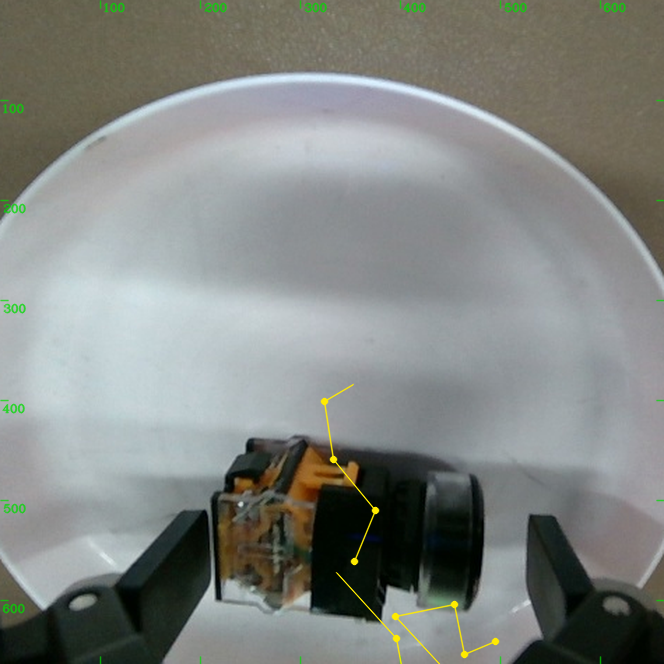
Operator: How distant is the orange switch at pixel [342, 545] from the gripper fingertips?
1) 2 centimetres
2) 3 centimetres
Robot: 2
